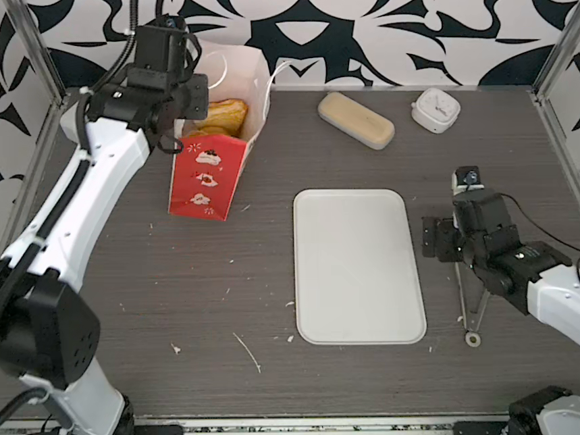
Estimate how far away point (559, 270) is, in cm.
58.6
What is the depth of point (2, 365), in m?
0.475
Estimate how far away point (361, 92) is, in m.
1.270
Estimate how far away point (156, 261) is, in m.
0.965
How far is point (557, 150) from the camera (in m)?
1.167
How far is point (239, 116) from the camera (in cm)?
98.3
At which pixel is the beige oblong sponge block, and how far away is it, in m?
(349, 118), 1.140 m
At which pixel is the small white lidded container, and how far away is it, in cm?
(436, 110), 114.8 cm
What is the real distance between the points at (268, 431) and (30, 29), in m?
0.928
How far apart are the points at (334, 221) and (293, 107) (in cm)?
31.5
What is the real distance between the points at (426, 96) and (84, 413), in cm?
90.8
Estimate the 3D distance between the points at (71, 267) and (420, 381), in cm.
60.7
